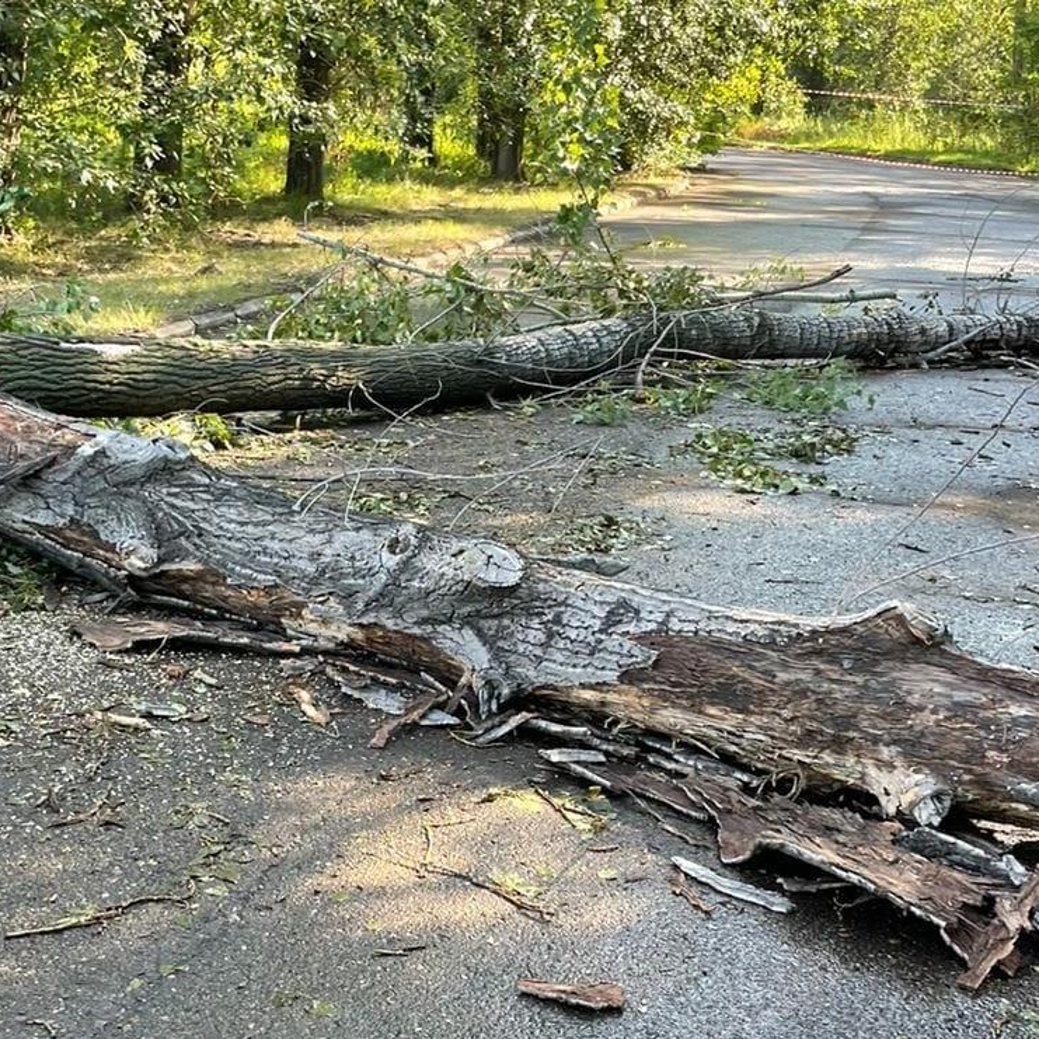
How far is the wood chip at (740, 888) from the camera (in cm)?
318.6
